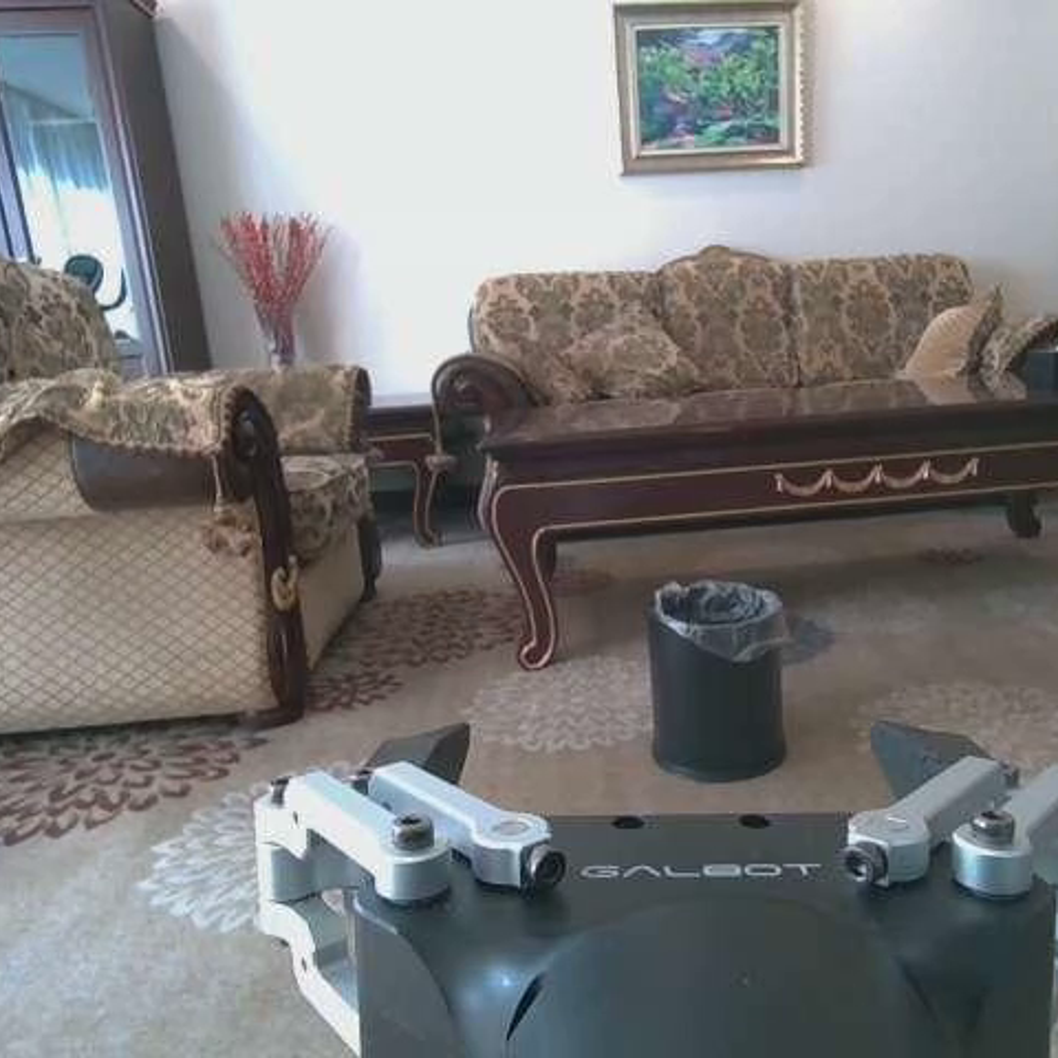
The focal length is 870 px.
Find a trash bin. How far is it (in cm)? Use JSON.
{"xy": [717, 679], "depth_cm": 133.7}
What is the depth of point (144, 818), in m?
1.379
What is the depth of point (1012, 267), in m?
3.898
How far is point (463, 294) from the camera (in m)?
3.708
